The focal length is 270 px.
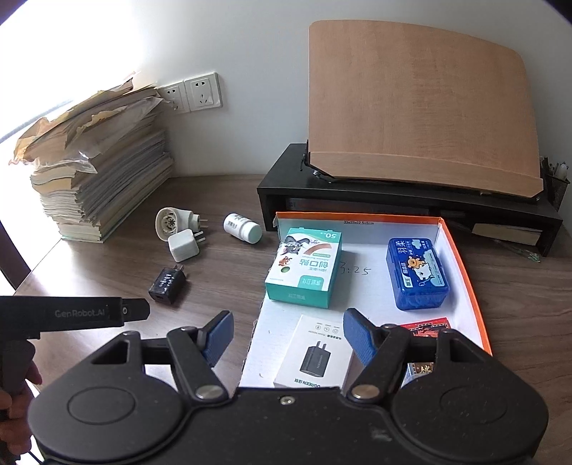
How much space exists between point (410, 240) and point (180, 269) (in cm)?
30.2

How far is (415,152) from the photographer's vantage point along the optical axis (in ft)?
1.07

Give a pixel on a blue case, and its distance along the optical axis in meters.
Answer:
[417, 274], 0.267 meters

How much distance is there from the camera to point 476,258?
1.034ft

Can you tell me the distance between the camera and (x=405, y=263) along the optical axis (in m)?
0.28

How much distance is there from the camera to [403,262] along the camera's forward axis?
0.28 meters

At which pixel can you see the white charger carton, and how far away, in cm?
[315,354], 22.0 cm

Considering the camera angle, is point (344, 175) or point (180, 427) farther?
point (344, 175)

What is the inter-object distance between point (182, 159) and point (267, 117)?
0.859 ft

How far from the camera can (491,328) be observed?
0.758 ft

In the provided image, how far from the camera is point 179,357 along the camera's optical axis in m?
0.07

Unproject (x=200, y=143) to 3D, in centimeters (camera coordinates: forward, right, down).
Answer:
(58.3, -21.0, -26.0)

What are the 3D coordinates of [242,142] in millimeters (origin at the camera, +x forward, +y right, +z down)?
(559, -101, -242)

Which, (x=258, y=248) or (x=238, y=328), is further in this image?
(x=258, y=248)

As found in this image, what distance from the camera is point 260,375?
0.24 metres

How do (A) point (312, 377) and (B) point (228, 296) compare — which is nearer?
(A) point (312, 377)

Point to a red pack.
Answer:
[429, 327]

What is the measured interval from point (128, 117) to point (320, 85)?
38.1 cm

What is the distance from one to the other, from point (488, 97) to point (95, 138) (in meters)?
0.66

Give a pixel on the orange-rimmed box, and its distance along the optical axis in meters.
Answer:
(368, 290), 0.300 meters

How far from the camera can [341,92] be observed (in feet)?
1.09

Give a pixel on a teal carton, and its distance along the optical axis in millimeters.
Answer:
(304, 272), 292 millimeters
